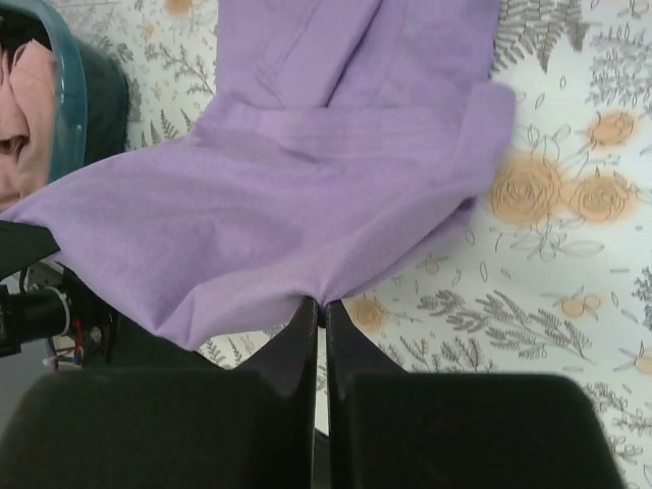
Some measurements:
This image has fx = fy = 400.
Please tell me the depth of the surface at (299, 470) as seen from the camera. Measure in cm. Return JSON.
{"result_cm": 6}
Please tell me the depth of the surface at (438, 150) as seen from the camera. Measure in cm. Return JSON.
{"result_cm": 26}
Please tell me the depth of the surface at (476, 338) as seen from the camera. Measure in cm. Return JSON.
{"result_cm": 27}
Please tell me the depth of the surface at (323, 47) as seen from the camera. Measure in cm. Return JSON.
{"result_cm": 30}
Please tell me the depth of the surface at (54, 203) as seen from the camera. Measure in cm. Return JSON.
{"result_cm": 22}
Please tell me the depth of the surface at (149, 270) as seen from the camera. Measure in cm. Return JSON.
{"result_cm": 21}
